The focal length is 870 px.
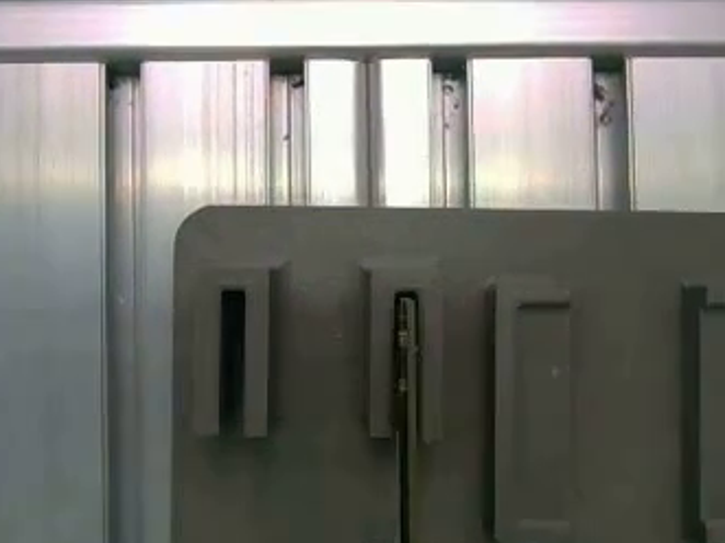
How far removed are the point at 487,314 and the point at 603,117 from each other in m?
0.059

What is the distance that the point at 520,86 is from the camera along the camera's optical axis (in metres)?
0.213

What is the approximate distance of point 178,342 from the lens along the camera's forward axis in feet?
0.661

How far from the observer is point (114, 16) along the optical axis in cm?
20.9

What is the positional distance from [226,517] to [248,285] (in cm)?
5.9

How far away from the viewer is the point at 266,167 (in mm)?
211

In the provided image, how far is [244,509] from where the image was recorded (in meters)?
0.201

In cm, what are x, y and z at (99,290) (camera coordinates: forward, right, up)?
(20.8, -6.3, -0.4)

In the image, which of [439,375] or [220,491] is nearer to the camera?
[439,375]

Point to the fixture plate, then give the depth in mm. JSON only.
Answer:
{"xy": [623, 263], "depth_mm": 205}

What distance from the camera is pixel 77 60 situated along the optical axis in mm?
210

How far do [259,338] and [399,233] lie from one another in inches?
1.76

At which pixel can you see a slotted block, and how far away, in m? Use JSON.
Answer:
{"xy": [404, 349], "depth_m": 0.181}

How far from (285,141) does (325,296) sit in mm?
41

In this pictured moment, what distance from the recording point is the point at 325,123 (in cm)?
21.2

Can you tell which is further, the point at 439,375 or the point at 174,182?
the point at 174,182

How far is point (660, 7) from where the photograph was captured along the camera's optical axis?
215 mm

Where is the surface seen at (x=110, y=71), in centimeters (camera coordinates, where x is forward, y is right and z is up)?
(21.3, -6.2, 5.0)
